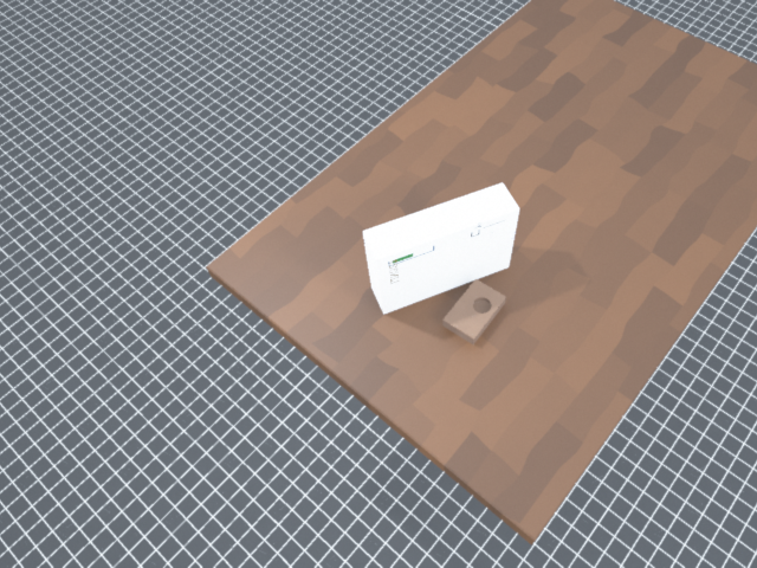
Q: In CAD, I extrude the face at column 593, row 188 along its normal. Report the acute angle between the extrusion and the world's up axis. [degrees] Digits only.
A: 0
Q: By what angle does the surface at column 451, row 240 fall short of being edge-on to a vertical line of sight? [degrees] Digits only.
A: 0
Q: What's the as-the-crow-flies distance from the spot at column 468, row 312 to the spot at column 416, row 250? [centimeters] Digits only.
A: 12.6
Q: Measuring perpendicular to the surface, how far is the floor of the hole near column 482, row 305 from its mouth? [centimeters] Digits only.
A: 0.7
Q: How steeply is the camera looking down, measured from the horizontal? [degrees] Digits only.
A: 58
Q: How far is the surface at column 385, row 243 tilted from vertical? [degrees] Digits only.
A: 90
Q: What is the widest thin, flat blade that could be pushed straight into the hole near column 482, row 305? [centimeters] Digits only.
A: 2.4
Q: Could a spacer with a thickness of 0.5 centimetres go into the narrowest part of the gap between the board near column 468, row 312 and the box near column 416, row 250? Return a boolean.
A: True
